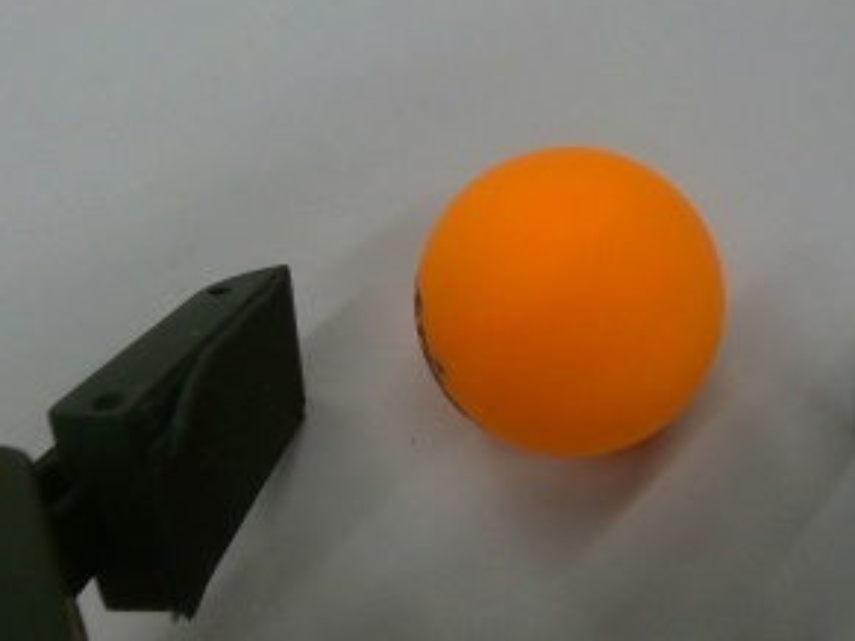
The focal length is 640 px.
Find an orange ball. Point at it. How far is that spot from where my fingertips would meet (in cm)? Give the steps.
Where the fingertips would meet: at (574, 299), depth ≈ 11.2 cm
Orange ball: at (571, 321), depth ≈ 7.3 cm
Forward = object depth - fingertip depth = 7.3 - 11.2 = -3.9 cm
Right of the fingertips ≈ -0.4 cm
Down from the fingertips ≈ 0.2 cm
Total distance = √(forward² + right² + down²) = √((-3.9)² + (-0.4)² + 0.2²) = 3.9 cm
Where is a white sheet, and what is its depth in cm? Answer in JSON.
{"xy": [512, 69], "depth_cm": 13.3}
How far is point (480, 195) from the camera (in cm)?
8.1
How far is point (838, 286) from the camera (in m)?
0.113
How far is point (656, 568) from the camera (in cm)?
9.2
